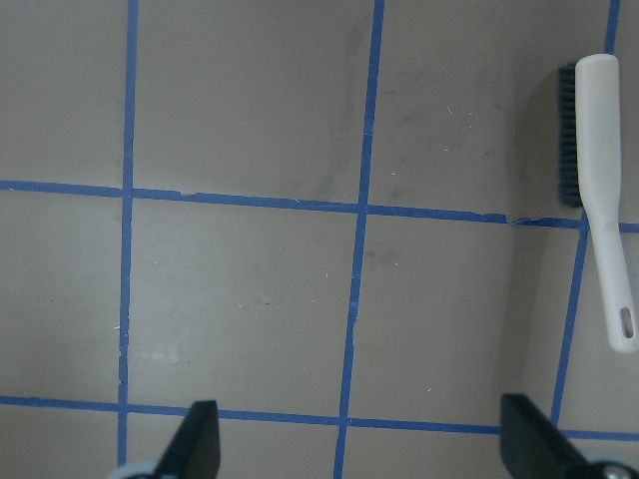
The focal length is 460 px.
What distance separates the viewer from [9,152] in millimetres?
468

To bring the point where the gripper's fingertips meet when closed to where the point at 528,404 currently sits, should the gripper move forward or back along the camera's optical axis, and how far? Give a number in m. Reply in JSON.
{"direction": "back", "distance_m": 0.025}

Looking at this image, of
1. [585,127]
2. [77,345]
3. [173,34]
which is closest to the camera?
[585,127]

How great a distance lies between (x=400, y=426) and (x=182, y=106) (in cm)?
41.4

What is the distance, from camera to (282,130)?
469 mm

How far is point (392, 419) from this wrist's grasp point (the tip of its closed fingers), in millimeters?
388

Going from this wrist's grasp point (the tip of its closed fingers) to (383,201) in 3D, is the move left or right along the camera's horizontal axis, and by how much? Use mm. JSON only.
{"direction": "right", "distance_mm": 53}

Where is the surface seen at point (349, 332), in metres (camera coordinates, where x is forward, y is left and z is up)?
(0.500, -0.031, -0.099)

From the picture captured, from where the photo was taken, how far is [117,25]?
0.452m

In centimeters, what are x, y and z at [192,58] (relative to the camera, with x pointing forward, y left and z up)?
(45.8, 12.7, 18.1)

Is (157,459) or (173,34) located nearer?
(173,34)

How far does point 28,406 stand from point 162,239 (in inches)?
9.59

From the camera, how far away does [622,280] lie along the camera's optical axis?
0.421m

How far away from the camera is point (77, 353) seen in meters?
0.499

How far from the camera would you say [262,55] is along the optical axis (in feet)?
1.503

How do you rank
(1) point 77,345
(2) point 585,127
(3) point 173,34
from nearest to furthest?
(2) point 585,127 → (3) point 173,34 → (1) point 77,345

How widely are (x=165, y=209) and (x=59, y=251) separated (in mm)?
121

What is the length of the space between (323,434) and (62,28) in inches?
19.70

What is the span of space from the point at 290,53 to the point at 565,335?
417 millimetres

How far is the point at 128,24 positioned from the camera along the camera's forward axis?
17.79 inches

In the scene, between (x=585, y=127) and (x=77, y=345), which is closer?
(x=585, y=127)

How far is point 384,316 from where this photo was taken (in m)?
0.498

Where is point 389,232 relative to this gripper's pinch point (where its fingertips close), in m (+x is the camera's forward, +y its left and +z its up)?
(0.325, -0.060, 0.067)

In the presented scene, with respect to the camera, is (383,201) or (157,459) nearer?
(383,201)

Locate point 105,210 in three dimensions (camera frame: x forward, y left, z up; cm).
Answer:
(47.8, 22.2, 3.2)

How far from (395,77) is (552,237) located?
23.4 cm

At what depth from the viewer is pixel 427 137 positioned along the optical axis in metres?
0.472
